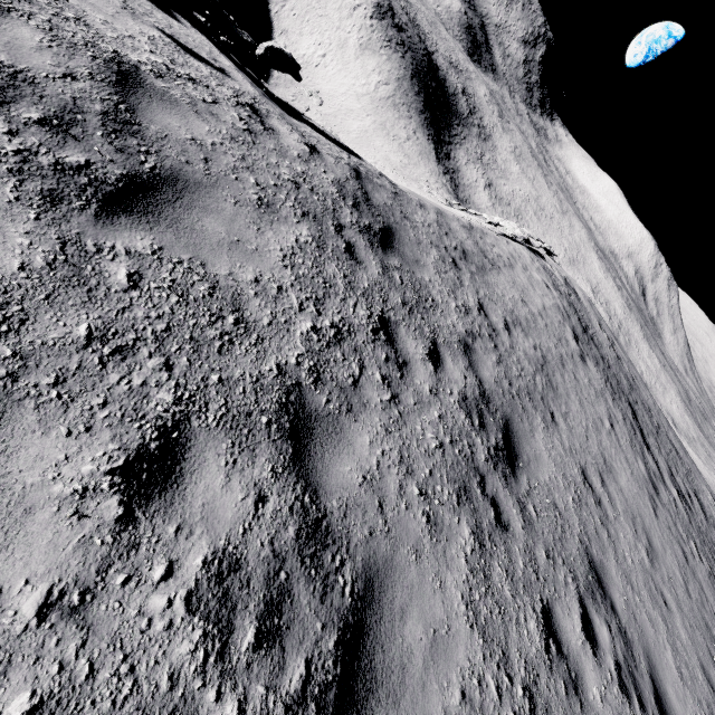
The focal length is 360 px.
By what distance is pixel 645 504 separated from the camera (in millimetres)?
9578

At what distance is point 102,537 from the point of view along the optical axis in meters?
1.92

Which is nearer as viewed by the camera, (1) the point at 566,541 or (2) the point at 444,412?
(2) the point at 444,412

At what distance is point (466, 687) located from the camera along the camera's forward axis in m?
3.04

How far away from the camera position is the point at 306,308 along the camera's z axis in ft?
13.0

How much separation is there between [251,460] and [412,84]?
272 feet

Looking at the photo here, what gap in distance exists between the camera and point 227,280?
11.1 feet

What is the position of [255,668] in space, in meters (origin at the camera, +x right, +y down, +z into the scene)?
(-0.60, 1.83, 2.11)

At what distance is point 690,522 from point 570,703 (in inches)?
511

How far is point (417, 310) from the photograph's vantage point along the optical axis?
5.84 metres

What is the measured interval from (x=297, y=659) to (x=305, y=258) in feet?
12.5

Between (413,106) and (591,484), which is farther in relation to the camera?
(413,106)

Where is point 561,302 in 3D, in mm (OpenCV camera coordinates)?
(9143, -2480, 16031)

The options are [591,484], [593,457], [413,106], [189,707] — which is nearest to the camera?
[189,707]

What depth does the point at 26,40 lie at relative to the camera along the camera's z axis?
3.11 m

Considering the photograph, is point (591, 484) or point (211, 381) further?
point (591, 484)

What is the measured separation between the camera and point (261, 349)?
129 inches

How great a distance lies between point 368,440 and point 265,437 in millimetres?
1161

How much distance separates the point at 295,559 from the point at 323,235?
3.94 metres

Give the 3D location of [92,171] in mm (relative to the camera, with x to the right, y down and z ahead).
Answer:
(-2186, -1532, 2945)

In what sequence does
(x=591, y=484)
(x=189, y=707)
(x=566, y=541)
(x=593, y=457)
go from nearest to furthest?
(x=189, y=707), (x=566, y=541), (x=591, y=484), (x=593, y=457)

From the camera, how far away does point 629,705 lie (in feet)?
15.1

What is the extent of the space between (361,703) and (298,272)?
151 inches
